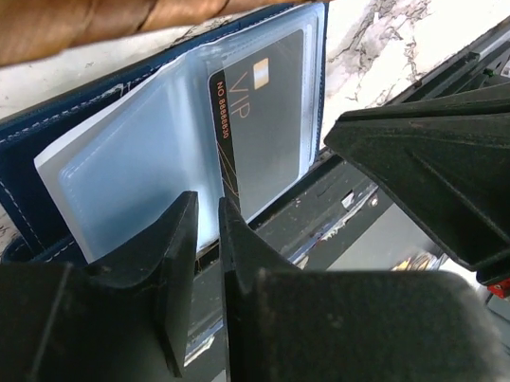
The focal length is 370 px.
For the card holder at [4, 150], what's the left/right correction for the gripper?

Left: 5.4 centimeters.

